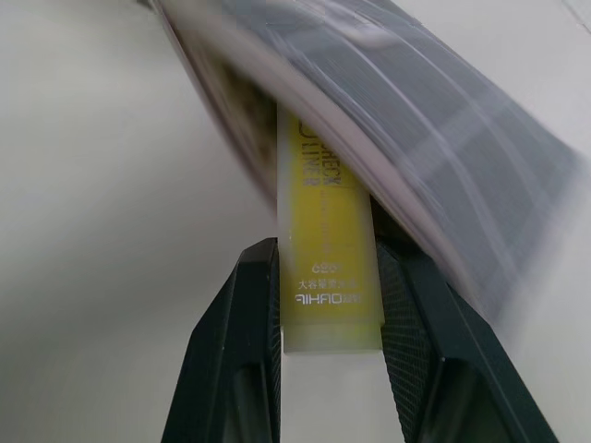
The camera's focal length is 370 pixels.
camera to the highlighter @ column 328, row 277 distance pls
About 8.3 cm.
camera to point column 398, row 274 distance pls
About 7.4 cm.
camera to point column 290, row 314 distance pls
About 8.0 cm.
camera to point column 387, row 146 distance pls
About 8.8 cm.
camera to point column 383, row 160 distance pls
About 8.6 cm.
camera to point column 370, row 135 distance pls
About 9.0 cm.
